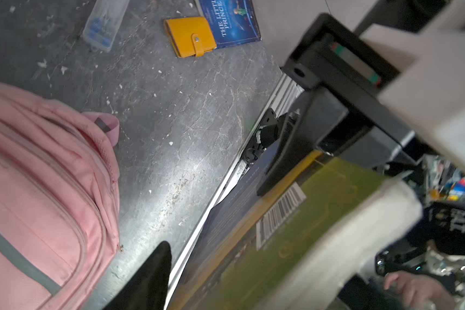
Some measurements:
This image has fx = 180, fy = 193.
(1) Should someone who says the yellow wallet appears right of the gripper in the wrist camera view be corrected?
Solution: yes
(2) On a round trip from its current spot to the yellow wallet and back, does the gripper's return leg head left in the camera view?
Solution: no
